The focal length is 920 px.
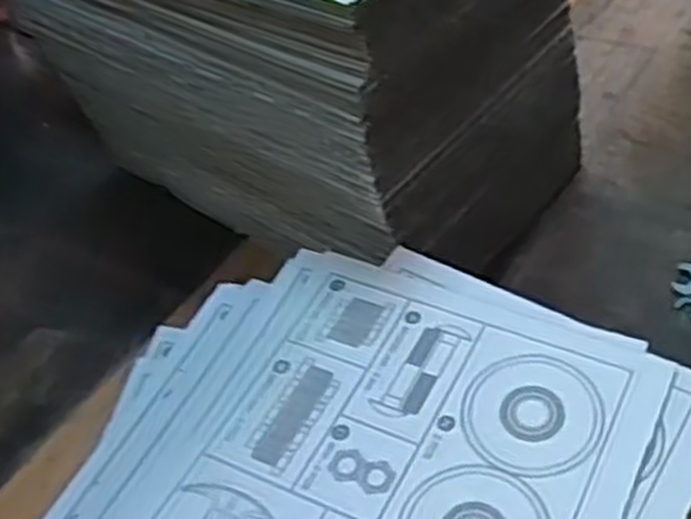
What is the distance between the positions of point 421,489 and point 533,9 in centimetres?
33.4

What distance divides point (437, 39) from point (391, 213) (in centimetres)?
11.3

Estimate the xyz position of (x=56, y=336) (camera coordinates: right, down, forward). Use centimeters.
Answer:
(-22.2, 5.8, 75.4)

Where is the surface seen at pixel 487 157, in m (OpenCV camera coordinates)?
(0.101, -0.072, 0.643)

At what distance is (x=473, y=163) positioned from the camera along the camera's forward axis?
2.078 ft

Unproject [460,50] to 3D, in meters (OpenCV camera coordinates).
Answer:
(0.073, -0.131, 0.570)

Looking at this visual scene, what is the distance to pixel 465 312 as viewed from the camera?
0.543 meters

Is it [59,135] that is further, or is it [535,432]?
[59,135]

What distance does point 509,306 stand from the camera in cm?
53.9

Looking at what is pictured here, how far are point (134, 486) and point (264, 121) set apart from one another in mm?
234

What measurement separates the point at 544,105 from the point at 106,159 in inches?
16.70

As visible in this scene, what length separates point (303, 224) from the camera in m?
0.681

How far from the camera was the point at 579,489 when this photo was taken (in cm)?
45.9

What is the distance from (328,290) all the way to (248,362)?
6.4 cm

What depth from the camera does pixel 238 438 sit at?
0.514 m

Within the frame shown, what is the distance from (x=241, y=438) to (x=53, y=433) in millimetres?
246

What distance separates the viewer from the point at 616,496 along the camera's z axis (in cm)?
45.3

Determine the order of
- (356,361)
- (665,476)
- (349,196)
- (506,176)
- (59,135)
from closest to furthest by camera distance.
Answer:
1. (665,476)
2. (356,361)
3. (349,196)
4. (506,176)
5. (59,135)

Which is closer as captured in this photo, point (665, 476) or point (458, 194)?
point (665, 476)

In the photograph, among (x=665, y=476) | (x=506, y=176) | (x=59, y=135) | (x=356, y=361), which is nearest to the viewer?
(x=665, y=476)

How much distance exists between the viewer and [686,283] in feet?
2.236

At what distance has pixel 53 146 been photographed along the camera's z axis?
0.903m
